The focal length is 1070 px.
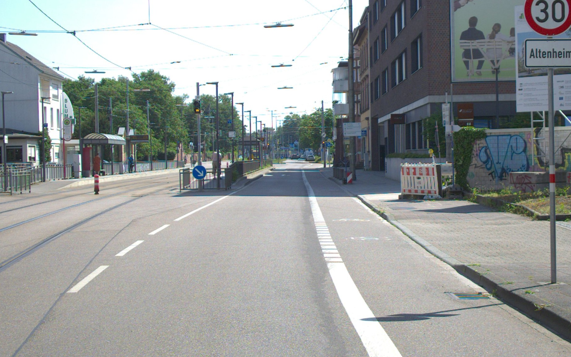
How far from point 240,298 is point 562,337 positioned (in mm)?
3757

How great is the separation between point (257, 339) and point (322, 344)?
599 mm

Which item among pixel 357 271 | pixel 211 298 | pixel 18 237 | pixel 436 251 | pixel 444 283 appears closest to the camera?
pixel 211 298

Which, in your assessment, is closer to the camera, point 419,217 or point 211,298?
point 211,298

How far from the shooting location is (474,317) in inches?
420

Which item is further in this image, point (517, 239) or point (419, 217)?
point (419, 217)

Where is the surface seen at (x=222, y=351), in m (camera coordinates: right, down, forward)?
(-0.50, 1.36, 8.54)

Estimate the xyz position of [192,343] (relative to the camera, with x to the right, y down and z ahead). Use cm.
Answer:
(-78, 137, 903)

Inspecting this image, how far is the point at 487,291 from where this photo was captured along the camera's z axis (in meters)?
12.5

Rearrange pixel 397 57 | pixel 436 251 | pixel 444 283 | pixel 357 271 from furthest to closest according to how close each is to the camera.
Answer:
pixel 397 57 → pixel 436 251 → pixel 357 271 → pixel 444 283

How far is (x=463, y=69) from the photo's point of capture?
1970 inches

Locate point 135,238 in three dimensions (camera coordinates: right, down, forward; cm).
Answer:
(-278, 111, 1988)

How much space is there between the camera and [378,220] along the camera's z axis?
2561 cm

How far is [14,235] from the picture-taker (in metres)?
21.2

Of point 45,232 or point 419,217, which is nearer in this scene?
point 45,232

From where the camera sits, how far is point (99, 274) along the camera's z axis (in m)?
14.0

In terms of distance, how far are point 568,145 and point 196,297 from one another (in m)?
21.3

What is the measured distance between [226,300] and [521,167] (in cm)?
2224

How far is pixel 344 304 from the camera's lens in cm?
1151

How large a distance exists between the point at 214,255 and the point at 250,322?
267 inches

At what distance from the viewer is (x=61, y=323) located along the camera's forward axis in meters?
9.89

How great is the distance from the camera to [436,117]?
158 feet

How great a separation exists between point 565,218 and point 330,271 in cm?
916
